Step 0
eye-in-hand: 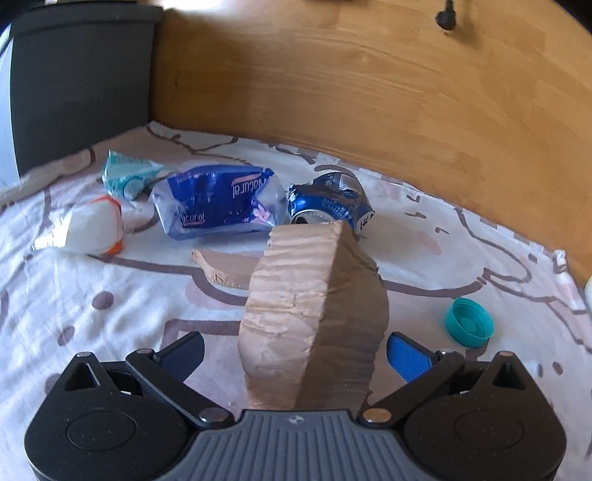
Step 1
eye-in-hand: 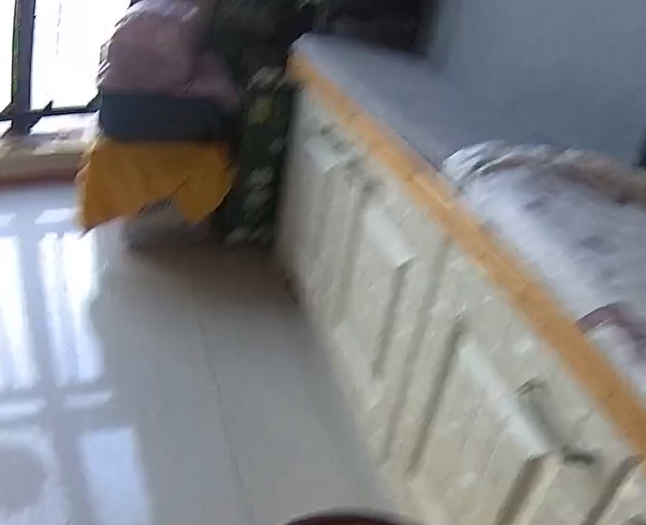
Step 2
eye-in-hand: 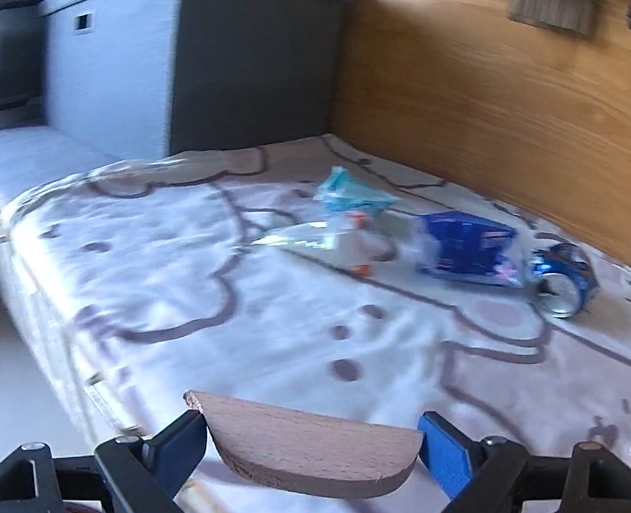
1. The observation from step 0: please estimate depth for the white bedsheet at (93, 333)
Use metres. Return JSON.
{"result_m": 0.156}
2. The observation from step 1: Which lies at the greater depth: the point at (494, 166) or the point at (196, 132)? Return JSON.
{"result": "point at (196, 132)"}
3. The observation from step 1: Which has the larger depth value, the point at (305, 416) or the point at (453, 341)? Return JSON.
{"result": "point at (305, 416)"}
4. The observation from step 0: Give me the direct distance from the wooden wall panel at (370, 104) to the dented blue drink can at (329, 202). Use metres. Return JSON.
{"result_m": 0.271}
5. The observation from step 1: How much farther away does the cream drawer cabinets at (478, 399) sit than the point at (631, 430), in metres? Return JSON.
{"result_m": 0.246}
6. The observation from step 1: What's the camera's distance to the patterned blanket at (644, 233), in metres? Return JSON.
{"result_m": 0.544}
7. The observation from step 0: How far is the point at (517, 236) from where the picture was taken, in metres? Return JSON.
{"result_m": 0.385}
